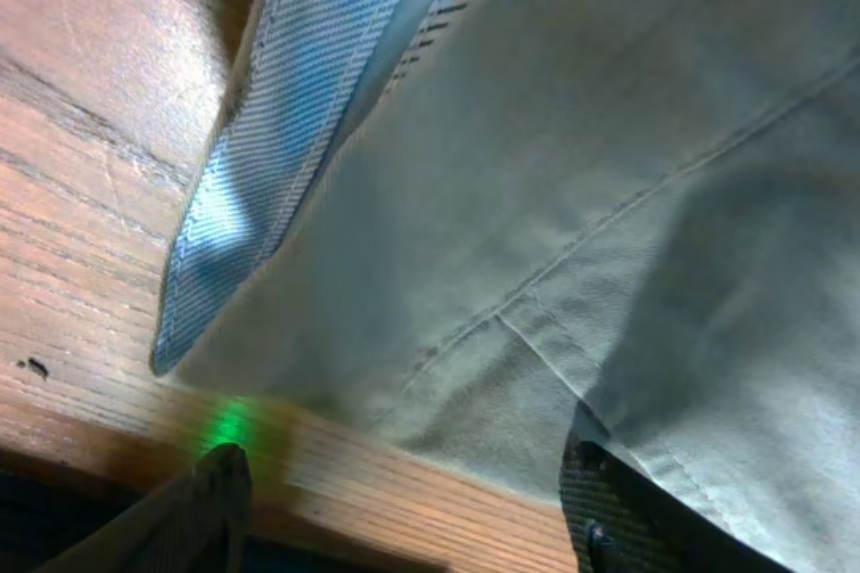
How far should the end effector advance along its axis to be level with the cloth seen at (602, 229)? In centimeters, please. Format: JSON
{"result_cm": 1.0}
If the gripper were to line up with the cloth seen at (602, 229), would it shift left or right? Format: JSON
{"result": "right"}
